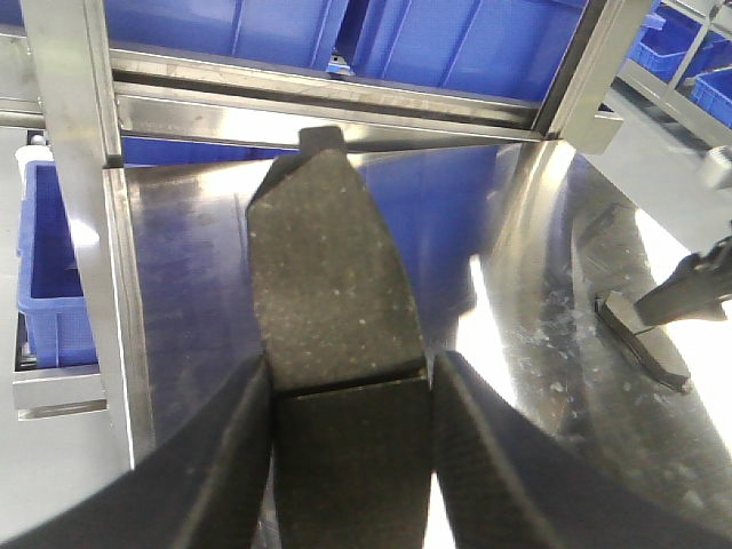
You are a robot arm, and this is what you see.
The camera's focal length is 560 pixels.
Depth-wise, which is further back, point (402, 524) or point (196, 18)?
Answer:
I think point (196, 18).
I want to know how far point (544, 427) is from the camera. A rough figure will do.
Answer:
Estimated at 0.44 m.
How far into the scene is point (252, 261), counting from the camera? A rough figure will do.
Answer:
0.11 m, roughly.
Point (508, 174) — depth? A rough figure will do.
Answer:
It's 0.72 m away.
